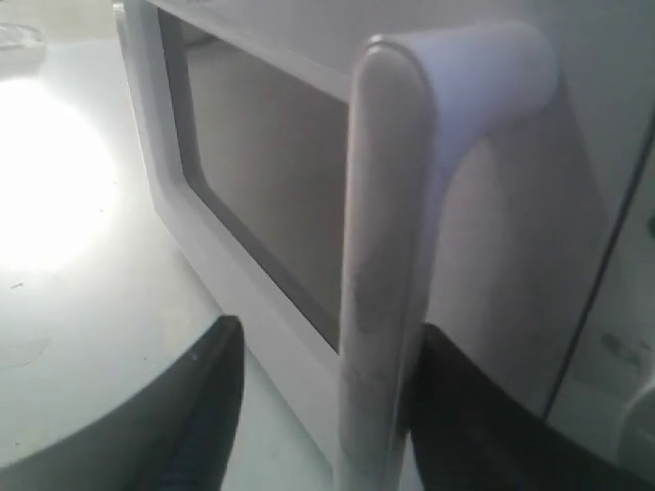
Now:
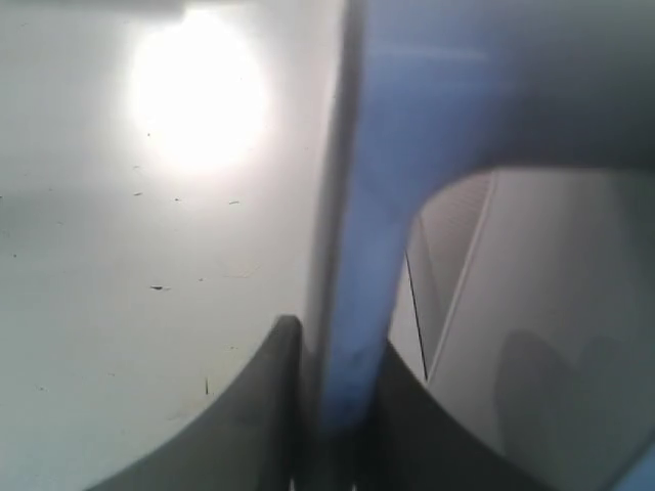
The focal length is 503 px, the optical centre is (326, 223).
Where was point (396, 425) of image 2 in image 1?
on the gripper
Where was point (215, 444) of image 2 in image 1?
on the gripper
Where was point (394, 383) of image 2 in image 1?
on the gripper
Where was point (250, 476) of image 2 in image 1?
on the gripper
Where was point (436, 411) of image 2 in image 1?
on the gripper
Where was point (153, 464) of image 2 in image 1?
on the gripper
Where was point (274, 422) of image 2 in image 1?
on the gripper
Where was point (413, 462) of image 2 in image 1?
on the gripper
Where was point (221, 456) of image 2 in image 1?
on the gripper
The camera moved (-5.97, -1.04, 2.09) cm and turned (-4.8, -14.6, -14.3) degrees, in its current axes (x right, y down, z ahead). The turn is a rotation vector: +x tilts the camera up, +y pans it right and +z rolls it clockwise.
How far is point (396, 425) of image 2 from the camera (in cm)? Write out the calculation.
Match in image 1: it moves with the camera, so can't triangulate
Depth ≈ 7.5 cm
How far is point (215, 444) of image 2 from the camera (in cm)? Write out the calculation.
Match in image 1: it moves with the camera, so can't triangulate
Depth ≈ 6.8 cm
